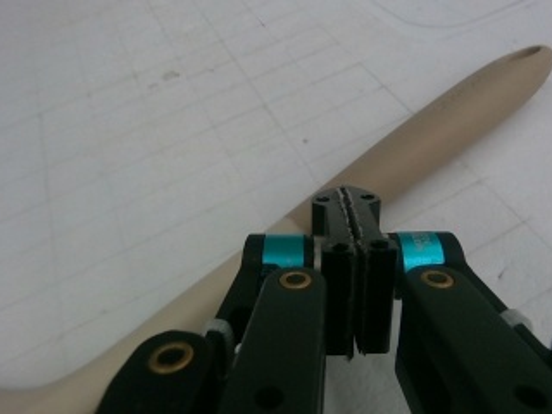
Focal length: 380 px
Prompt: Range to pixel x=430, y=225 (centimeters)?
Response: 11.7 centimetres

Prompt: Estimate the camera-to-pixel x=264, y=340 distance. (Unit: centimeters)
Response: 5.5 centimetres

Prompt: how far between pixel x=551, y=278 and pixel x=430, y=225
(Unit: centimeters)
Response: 3.6 centimetres

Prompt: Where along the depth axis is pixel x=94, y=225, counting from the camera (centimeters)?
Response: 13.8 centimetres

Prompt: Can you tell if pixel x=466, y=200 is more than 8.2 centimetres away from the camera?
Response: yes

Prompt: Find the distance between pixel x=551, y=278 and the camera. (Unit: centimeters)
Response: 10.1 centimetres

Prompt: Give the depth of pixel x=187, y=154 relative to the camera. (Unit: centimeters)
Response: 15.1 centimetres

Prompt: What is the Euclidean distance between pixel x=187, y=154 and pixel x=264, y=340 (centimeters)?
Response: 10.9 centimetres

